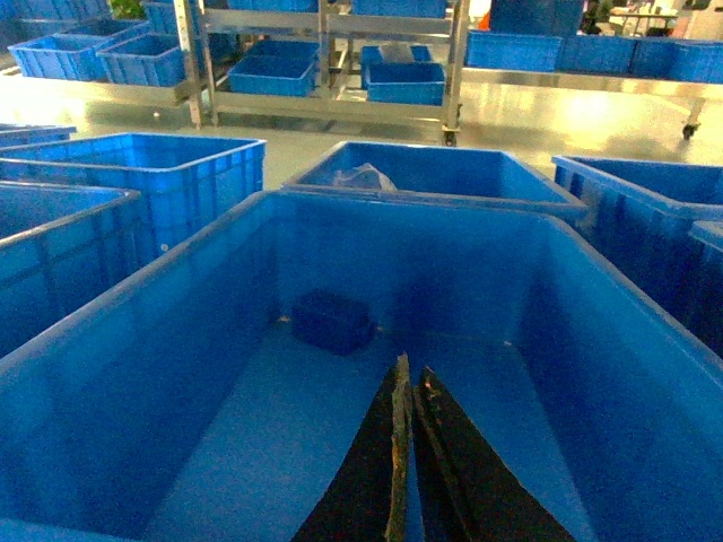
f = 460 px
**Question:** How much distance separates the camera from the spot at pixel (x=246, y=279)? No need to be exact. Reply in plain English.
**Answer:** Close to 17 inches.

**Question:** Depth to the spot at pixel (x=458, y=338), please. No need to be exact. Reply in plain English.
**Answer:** It's roughly 21 inches from the lens.

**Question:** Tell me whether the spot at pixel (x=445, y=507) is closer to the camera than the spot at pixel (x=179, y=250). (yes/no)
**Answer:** Yes

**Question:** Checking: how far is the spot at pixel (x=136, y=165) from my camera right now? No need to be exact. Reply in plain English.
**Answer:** 40 inches, roughly.

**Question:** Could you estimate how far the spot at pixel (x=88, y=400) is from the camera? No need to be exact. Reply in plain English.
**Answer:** It's 9 inches away.

